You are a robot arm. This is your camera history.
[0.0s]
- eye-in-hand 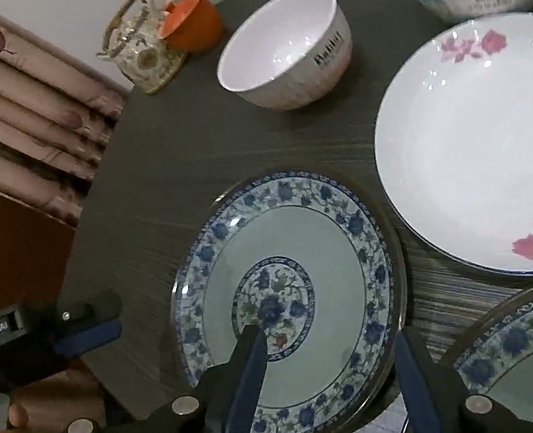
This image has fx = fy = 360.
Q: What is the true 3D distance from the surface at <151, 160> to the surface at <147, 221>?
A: The distance is about 9.2 cm.
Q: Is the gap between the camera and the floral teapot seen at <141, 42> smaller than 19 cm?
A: Nope.
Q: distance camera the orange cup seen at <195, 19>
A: About 41.0 cm.
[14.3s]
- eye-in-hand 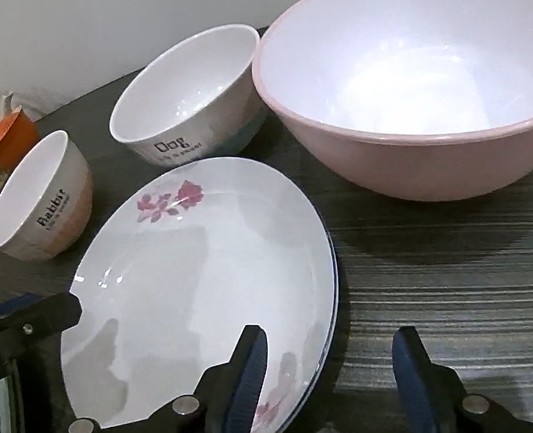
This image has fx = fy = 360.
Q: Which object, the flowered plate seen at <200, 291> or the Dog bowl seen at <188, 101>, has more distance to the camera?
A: The Dog bowl sits farther back.
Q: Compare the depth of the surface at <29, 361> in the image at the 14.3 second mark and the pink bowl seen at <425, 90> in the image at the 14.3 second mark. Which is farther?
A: The surface at <29, 361> in the image at the 14.3 second mark is further away.
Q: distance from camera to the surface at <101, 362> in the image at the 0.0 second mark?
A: It's roughly 38.6 cm from the lens.
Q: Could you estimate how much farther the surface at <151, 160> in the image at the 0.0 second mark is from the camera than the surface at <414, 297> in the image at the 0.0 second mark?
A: I'd say 26.7 cm.
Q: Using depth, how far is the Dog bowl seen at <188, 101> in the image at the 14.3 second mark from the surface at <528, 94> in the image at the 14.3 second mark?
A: Around 22.9 cm.
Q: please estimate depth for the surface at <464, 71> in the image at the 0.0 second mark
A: 19.4 cm.
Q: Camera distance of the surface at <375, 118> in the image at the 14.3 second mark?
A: Roughly 19.0 cm.
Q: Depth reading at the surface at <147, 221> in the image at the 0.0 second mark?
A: It's about 40.1 cm away.
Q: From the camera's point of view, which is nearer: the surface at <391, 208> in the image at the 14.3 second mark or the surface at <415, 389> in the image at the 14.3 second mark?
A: The surface at <415, 389> in the image at the 14.3 second mark is nearer the lens.
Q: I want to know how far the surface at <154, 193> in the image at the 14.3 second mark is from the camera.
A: It's 22.2 cm away.
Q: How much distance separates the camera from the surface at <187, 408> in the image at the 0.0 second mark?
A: The camera is 7.5 cm from the surface at <187, 408> in the image at the 0.0 second mark.
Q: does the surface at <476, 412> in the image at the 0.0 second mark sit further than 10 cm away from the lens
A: Nope.
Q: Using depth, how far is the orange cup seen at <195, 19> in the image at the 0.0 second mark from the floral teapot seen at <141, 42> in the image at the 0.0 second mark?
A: I'd say 10.2 cm.
